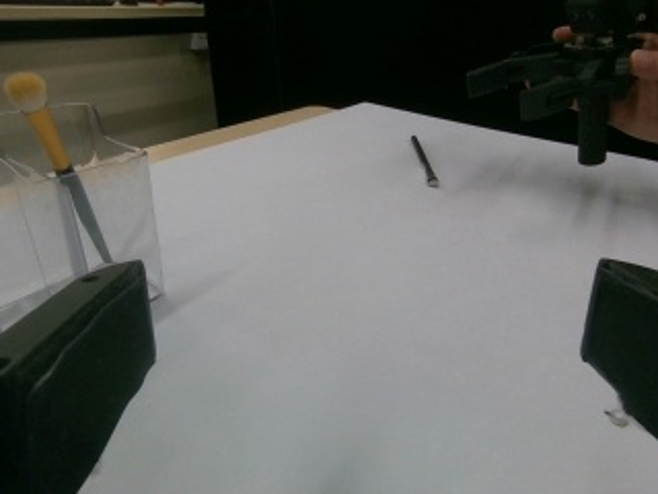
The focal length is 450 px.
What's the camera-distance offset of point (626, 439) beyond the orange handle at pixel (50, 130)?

2.9 cm

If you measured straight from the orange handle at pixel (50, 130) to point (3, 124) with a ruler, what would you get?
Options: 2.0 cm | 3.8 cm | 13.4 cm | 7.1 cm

7.1 cm

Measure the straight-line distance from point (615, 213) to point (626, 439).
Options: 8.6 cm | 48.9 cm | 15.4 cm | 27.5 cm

27.5 cm

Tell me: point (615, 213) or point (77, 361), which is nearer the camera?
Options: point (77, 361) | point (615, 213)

point (77, 361)

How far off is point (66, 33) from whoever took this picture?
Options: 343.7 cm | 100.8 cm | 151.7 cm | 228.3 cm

100.8 cm

